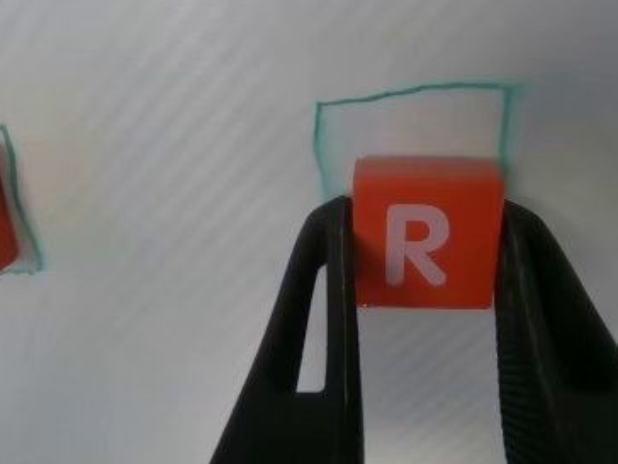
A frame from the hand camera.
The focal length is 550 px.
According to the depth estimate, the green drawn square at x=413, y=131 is 120 millimeters from the camera.
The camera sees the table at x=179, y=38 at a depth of 119 millimeters.
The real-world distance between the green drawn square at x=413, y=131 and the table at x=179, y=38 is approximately 53 millimeters.
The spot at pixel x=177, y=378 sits 149 millimeters from the camera.
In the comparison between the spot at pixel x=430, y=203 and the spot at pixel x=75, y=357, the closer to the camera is the spot at pixel x=430, y=203.
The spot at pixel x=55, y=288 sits 143 millimeters from the camera.
